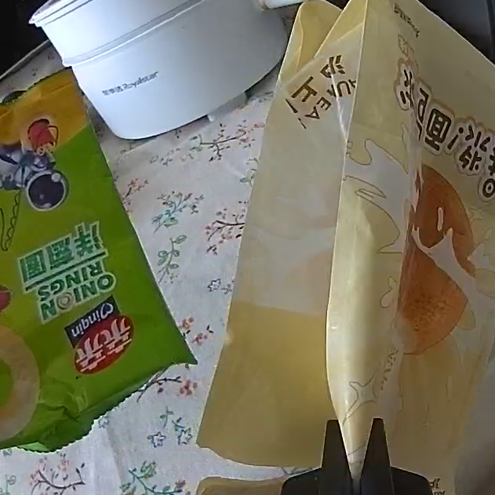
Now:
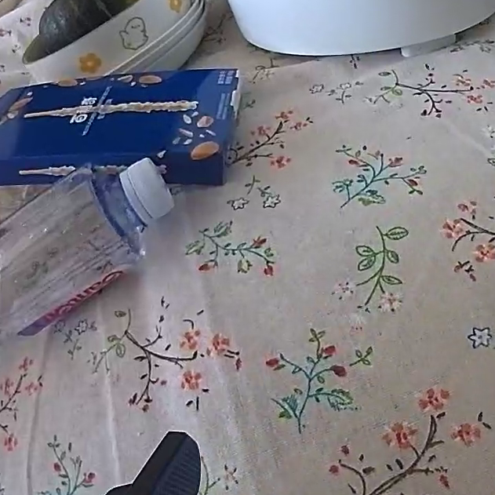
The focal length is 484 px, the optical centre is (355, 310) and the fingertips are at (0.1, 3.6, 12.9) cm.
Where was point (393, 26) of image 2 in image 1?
[194, 102]
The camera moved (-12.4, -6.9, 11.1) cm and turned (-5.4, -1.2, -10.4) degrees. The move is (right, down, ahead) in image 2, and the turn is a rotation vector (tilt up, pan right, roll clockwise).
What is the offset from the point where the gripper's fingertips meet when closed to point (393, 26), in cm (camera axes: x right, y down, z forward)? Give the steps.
Same point in image 1: (194, 102)
Lens distortion: too large to triangulate
Estimated depth ≈ 26.4 cm
Right of the camera ≈ 2.4 cm
Down from the camera ≈ -17.8 cm
From the fingertips = (right, down, depth) − fingertips = (2.4, -17.8, 26.4) − (0.1, 3.6, 12.9) = (2.3, -21.4, 13.5) cm
Would the fingertips close on that exact spot? no
